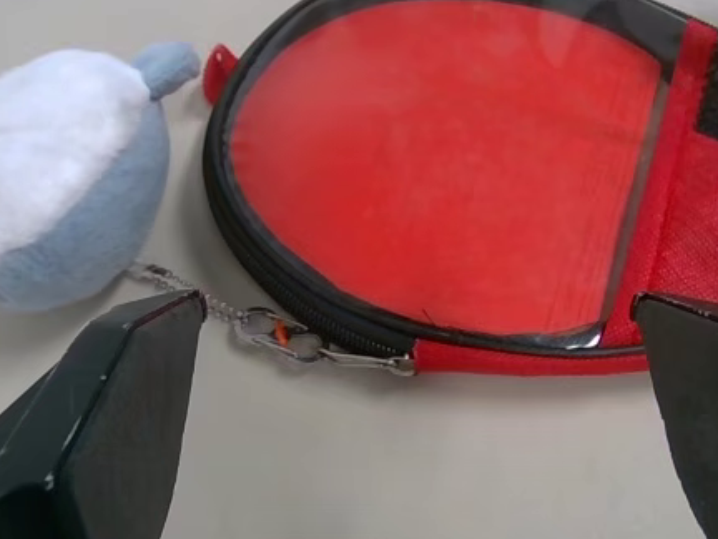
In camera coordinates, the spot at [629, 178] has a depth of 22.2 cm.
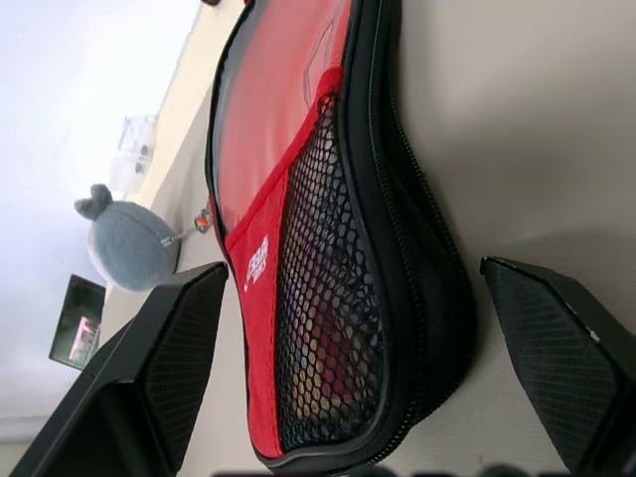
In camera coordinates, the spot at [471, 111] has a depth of 12.3 cm.
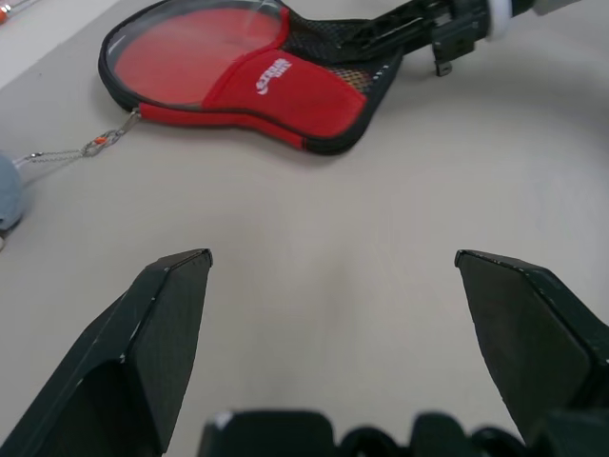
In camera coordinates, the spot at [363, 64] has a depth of 29.9 cm.
